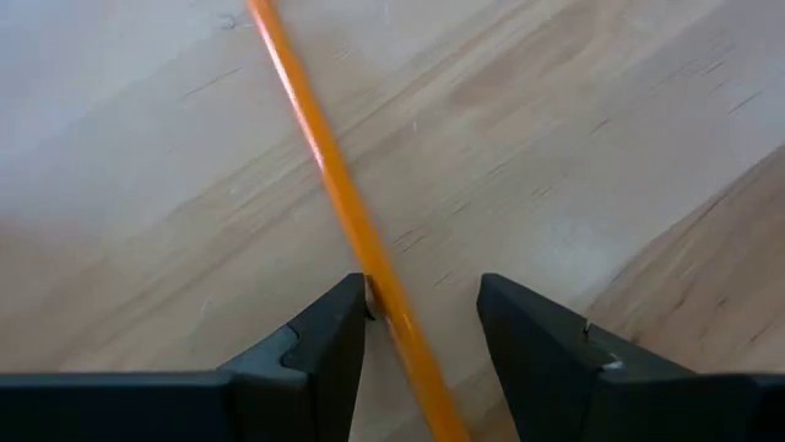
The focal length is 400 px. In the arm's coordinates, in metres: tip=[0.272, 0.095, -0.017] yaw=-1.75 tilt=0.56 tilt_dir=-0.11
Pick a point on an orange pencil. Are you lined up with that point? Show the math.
Orange pencil: pixel (352, 206)
Going straight down, the gripper lands at: (431, 294)
Offset right in the picture: about -0.023 m
Offset up in the picture: about 0.025 m
Picture right, in the arm's axes = (cos(yaw), sin(yaw)) = (cos(-1.75), sin(-1.75)) = (-0.178, -0.984)
Picture up, in the arm's axes = (-sin(yaw), cos(yaw)) = (0.984, -0.178)
Move = offset right * picture right + offset up * picture up = -0.023 * (-0.178, -0.984) + 0.025 * (0.984, -0.178) = (0.029, 0.018) m
Goal = tip + move = (0.272, 0.095) + (0.029, 0.018) = (0.301, 0.113) m
Distance to move = sqrt(0.029^2 + 0.018^2) = 0.034 m
Lined up (within 0.02 m)? 0.034 >= 0.02, so no
